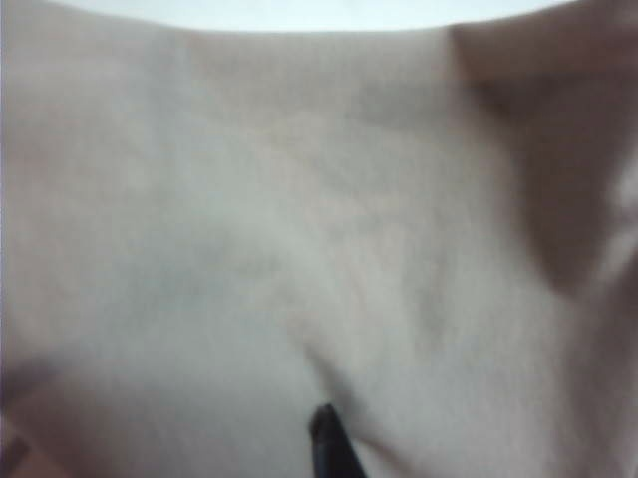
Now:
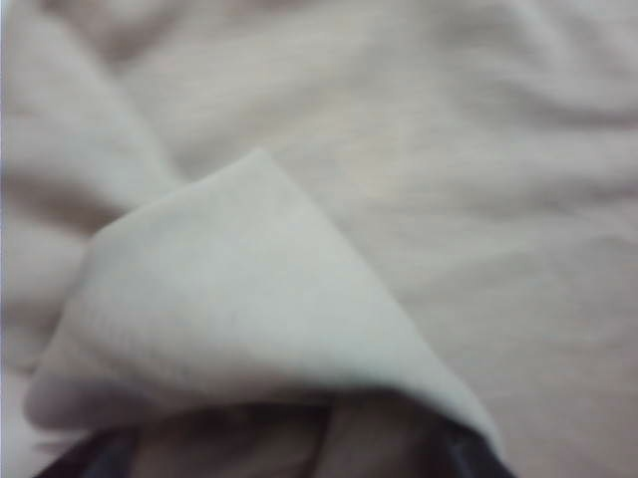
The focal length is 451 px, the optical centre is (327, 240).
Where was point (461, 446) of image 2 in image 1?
on the gripper
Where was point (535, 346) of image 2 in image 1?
out of view
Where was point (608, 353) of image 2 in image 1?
out of view
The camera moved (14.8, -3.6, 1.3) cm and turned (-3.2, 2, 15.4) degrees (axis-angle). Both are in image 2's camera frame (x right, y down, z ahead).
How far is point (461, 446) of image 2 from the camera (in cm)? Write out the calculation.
Match in image 1: it moves with the camera, so can't triangulate
Depth ≈ 8.7 cm
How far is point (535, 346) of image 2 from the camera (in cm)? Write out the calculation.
Match in image 1: out of view, so can't triangulate
Depth ≈ 17.0 cm
